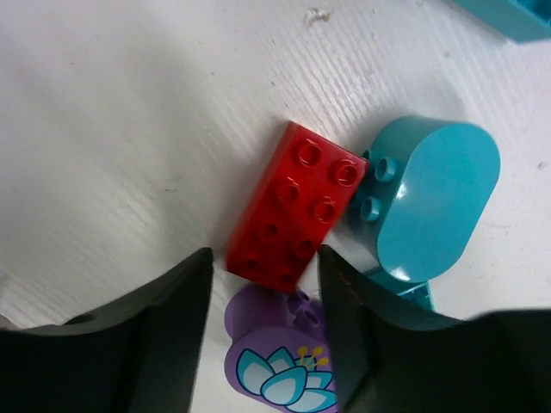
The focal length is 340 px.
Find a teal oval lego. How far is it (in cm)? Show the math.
Location: (435, 197)
Edge pixels: (384, 268), (453, 123)
Span in the image = sqrt((453 - 384)**2 + (268 - 123)**2) = 161 px
Physical span ~ 5.7 cm
Depth = focal length * physical span / span in the image = 340 * 5.7 / 161 = 12.0 cm
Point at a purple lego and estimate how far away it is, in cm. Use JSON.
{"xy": [278, 359], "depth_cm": 13.7}
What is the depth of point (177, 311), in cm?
10.6
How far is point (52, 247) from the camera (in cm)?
13.9
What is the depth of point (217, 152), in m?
0.136
